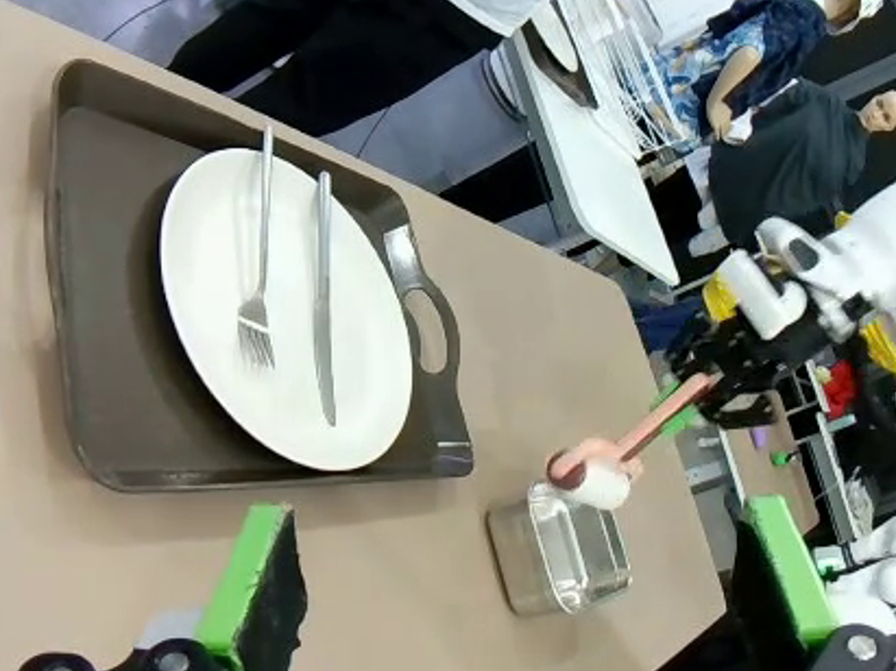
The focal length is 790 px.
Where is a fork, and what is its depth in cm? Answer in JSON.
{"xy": [256, 343], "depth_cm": 52.6}
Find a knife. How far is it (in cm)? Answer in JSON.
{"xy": [323, 181], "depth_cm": 64.3}
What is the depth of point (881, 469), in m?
3.96
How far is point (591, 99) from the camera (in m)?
1.70
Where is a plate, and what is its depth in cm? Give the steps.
Pixel: (212, 208)
Endpoints: (208, 155), (363, 465)
Apparent size = sqrt((363 - 208)**2 + (465 - 155)**2) = 347 px
Actual size ~ 25.1 cm
Distance = focal length * actual size / apparent size = 790 * 25.1 / 347 = 57.1 cm
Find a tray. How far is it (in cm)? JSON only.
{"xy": [149, 432], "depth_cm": 43.3}
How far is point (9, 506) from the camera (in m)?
0.34
